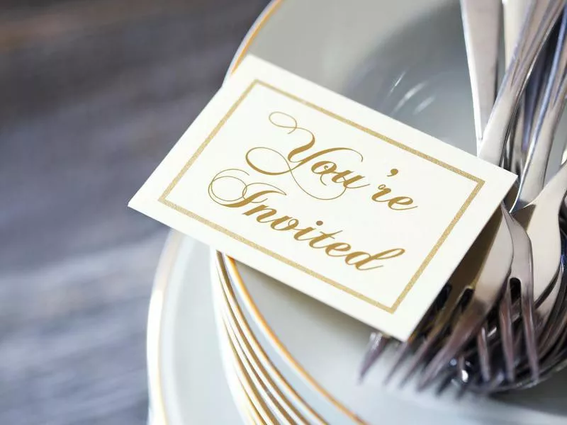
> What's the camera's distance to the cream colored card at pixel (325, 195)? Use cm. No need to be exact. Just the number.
30
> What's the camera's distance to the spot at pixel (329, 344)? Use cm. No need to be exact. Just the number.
29
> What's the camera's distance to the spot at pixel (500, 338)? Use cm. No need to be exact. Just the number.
28
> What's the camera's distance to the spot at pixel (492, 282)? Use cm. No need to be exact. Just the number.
28
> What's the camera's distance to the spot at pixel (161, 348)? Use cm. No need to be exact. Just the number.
37
